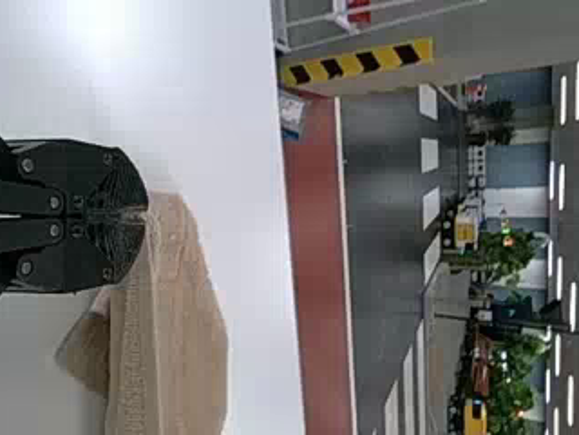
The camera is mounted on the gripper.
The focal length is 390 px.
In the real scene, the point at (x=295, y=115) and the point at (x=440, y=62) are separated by 0.76 m, point to point.
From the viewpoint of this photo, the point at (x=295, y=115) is 2.06 m away.
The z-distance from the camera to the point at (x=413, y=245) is 5.72 m.
